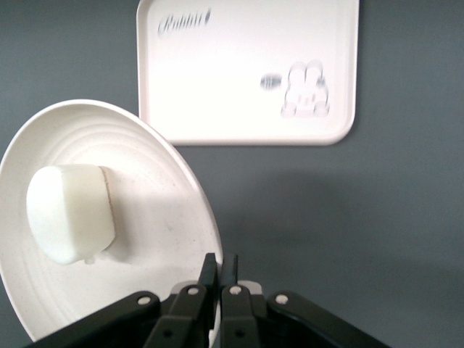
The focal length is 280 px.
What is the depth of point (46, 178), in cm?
15.3
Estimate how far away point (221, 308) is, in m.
0.109
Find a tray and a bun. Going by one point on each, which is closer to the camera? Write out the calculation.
Tray: at (246, 65), depth ≈ 36.9 cm
Bun: at (70, 211), depth ≈ 15.2 cm
Compare the depths: 15.2 < 36.9
Answer: bun
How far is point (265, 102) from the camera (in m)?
0.365
